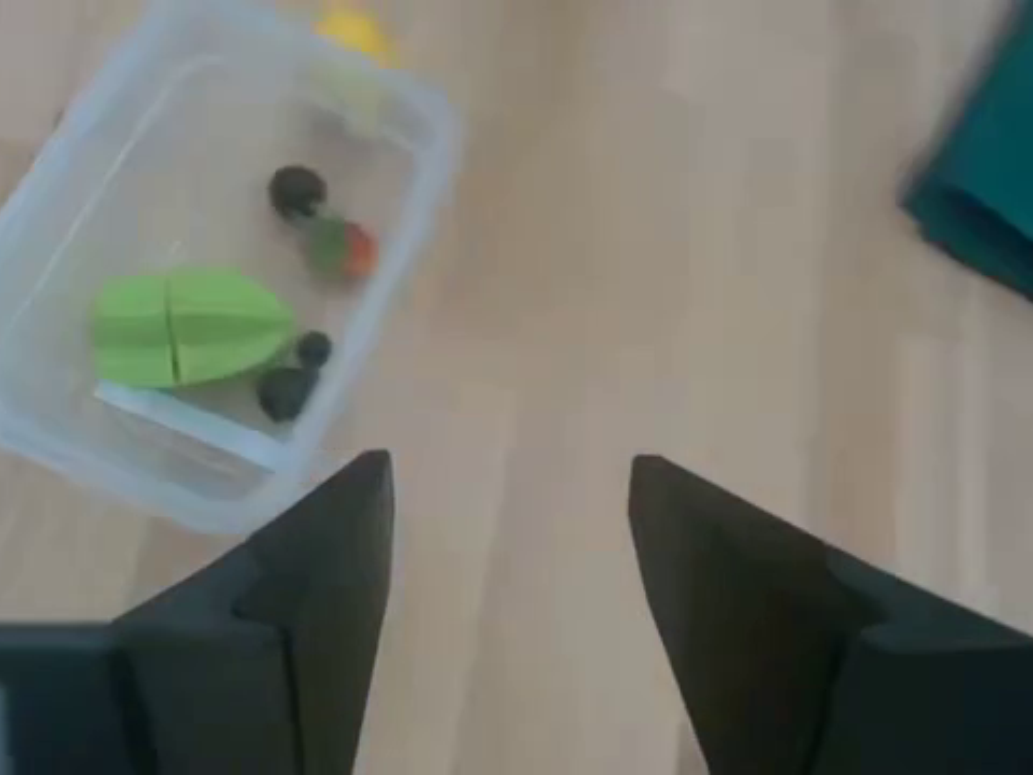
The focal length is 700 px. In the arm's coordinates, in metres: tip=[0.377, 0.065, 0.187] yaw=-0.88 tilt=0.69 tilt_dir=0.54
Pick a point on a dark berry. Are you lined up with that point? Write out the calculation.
Dark berry: pixel (298, 190)
Where the gripper would land if it went straight down: (414, 571)
Offset right in the image: about -0.058 m
Offset up in the image: about 0.166 m
Image right, in the arm's axes = (cos(yaw), sin(yaw)) = (cos(-0.88), sin(-0.88)) = (0.637, -0.771)
Image up, in the arm's axes = (-sin(yaw), cos(yaw)) = (0.771, 0.637)
Move = offset right * image right + offset up * image up = -0.058 * (0.637, -0.771) + 0.166 * (0.771, 0.637) = (0.091, 0.150) m
Goal = tip + move = (0.377, 0.065) + (0.091, 0.150) = (0.468, 0.215) m
Length of the move = sqrt(0.091^2 + 0.150^2) = 0.175 m
Lined up (within 0.02 m)? 0.175 >= 0.02, so no
